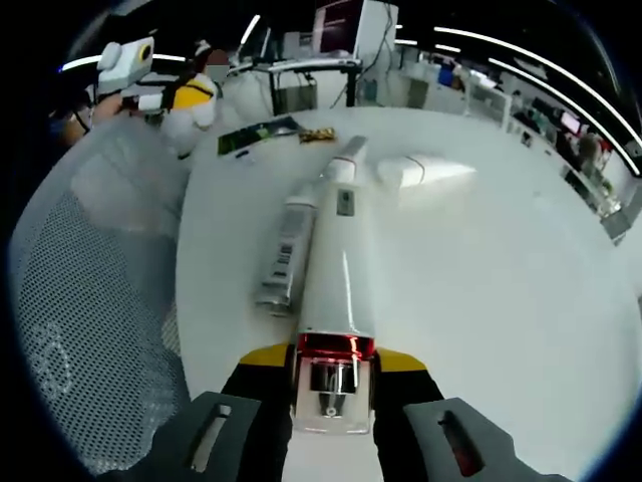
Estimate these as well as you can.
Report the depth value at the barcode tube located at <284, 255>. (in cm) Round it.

about 13 cm

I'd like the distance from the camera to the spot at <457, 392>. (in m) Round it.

about 0.10 m

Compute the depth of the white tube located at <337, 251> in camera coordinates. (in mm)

about 122 mm

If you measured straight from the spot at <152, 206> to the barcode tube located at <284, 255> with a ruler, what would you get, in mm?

about 212 mm

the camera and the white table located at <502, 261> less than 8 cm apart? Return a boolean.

false

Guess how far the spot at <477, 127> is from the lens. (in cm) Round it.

about 54 cm

